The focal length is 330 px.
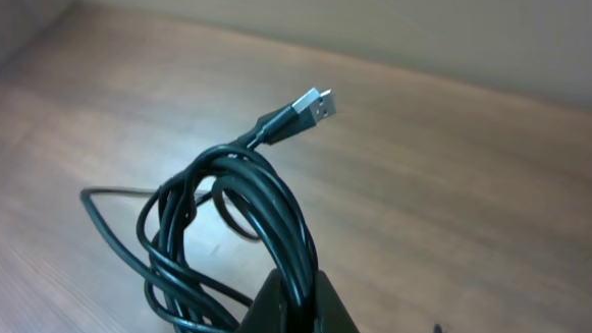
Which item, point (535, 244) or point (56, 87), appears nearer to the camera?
point (535, 244)

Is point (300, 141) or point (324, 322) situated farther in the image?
point (300, 141)

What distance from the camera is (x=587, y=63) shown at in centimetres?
38.8

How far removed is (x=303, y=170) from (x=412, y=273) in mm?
190

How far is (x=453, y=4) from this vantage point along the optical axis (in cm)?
40.8

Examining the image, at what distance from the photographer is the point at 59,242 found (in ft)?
1.57

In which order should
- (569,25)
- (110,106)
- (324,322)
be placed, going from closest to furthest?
(324,322) < (569,25) < (110,106)

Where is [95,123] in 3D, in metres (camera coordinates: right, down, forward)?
(-0.359, -0.077, 0.592)

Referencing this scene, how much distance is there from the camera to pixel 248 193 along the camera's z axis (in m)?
0.10

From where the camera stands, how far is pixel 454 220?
1.272ft

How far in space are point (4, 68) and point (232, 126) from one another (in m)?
0.61

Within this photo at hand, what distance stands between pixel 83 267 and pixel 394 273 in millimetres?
411

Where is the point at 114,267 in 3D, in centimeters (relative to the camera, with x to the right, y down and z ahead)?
(-24.2, 13.5, 44.3)

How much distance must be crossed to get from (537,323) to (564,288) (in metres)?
0.05

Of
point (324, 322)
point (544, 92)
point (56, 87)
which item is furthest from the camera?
point (56, 87)

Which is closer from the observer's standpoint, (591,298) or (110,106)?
(591,298)

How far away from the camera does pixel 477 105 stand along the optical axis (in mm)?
458

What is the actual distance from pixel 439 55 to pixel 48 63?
79.1 centimetres

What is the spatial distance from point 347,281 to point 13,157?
2.028 feet

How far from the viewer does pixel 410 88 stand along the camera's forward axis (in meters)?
0.49

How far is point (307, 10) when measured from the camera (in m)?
0.52

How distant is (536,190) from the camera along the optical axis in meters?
0.39

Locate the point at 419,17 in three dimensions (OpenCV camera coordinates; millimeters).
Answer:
(169, -203, 446)
